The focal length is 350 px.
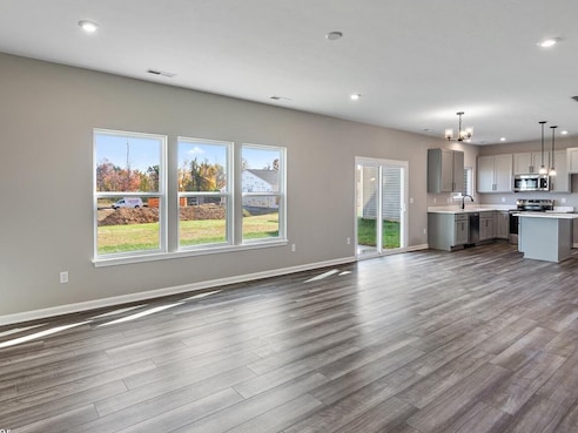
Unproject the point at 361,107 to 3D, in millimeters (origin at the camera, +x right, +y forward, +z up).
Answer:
(1175, 5926, 1819)

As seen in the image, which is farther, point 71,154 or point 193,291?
point 193,291

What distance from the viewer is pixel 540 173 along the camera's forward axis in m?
8.27

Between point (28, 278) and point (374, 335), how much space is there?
3582mm

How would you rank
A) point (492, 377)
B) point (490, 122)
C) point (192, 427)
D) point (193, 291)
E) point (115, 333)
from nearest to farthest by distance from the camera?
1. point (192, 427)
2. point (492, 377)
3. point (115, 333)
4. point (193, 291)
5. point (490, 122)

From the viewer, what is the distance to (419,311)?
422 centimetres

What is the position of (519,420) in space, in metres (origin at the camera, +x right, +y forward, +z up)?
(1.35, 2.27, -1.21)

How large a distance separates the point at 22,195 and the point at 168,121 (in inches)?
74.7

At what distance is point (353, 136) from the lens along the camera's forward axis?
7.07 m

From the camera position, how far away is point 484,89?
16.5ft

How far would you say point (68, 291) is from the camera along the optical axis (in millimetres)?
3789

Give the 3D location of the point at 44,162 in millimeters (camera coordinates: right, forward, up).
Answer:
(-2653, 3564, 583)

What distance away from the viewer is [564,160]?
9.23 metres

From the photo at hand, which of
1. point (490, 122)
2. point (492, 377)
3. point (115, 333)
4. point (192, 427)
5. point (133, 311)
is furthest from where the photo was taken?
point (490, 122)

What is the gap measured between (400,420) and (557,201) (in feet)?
32.6

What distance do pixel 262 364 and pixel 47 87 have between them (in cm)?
359

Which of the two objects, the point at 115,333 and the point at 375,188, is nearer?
the point at 115,333

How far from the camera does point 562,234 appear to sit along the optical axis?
7333mm

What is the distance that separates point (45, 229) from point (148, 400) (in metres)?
2.42

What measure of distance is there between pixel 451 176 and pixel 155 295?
7.67 meters

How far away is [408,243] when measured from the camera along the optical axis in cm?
841

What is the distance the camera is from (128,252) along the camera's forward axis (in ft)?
14.1

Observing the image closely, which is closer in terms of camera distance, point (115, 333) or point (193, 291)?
point (115, 333)
